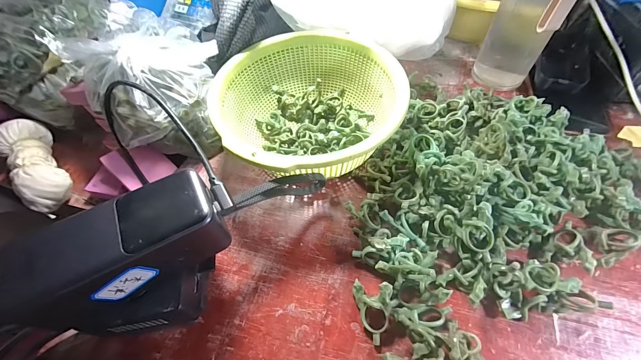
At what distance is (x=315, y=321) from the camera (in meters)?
0.239

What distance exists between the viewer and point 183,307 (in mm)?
219

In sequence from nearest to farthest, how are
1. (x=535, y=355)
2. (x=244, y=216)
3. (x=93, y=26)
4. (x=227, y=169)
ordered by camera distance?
(x=535, y=355), (x=244, y=216), (x=227, y=169), (x=93, y=26)

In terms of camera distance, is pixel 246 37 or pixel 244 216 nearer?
pixel 244 216

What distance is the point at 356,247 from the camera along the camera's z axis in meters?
0.274

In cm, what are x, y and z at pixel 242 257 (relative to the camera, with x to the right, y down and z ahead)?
(-7.5, 7.4, 27.4)

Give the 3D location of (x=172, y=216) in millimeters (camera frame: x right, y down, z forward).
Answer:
(-99, 24, 192)

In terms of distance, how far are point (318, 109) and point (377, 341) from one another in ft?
0.781

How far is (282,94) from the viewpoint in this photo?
1.177 feet

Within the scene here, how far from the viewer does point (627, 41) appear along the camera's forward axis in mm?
332

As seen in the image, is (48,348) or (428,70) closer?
(48,348)

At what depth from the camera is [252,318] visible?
243 millimetres

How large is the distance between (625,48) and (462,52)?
17.7 cm

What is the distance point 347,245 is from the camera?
275 millimetres

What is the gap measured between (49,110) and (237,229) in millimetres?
323

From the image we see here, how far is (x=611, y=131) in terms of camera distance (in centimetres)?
33.6

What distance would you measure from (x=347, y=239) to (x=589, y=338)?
202mm

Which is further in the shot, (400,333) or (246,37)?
(246,37)

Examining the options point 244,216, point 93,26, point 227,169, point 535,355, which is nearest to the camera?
point 535,355

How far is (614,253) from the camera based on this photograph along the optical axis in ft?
0.794

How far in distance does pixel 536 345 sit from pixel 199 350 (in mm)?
266

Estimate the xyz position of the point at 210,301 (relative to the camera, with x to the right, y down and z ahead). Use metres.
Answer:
(-0.097, 0.107, 0.253)

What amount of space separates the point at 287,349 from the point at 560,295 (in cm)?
21.9
